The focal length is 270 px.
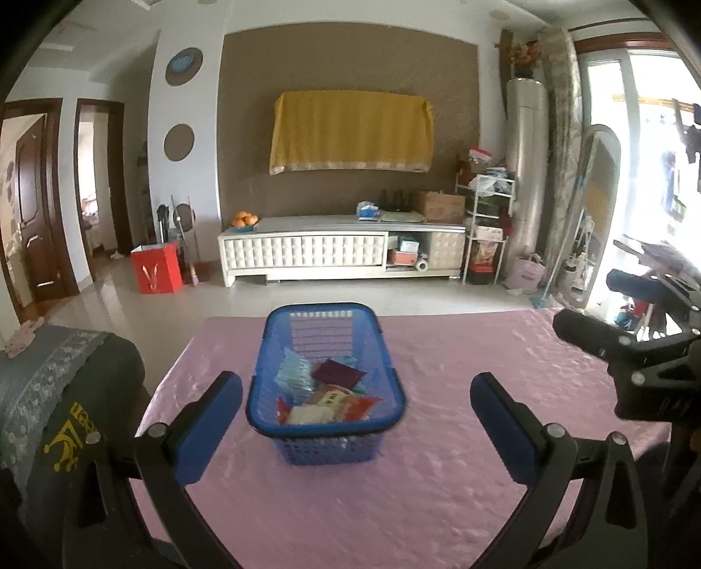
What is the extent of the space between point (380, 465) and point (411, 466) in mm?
44

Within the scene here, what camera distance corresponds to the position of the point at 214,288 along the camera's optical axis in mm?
1749

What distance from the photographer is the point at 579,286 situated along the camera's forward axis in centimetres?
189.2

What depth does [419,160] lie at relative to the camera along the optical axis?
1.755 metres

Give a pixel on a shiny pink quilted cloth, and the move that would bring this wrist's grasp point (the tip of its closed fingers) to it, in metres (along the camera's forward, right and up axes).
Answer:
(460, 385), offset (0.325, 0.201, -0.140)

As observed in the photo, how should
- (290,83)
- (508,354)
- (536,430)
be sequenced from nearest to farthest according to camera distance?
(536,430) < (508,354) < (290,83)

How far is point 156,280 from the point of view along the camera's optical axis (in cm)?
158.0

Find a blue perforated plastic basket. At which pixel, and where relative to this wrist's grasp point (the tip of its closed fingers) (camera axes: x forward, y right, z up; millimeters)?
(325, 447), offset (147, -33, -147)

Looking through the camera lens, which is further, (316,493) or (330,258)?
(330,258)

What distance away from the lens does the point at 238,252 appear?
1.671 meters

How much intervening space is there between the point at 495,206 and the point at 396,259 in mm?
819

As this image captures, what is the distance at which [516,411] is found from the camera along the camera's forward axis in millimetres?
75

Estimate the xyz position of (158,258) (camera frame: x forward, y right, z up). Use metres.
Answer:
(1.504, -1.364, 0.244)

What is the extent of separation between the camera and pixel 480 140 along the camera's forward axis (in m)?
1.742

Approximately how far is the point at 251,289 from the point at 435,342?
4.790 feet

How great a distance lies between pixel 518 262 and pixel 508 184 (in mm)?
583

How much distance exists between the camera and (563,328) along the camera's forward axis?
0.112m

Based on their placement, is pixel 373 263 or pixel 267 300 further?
pixel 373 263

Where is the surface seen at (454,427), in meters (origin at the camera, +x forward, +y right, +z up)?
(0.372, 0.162, -0.217)
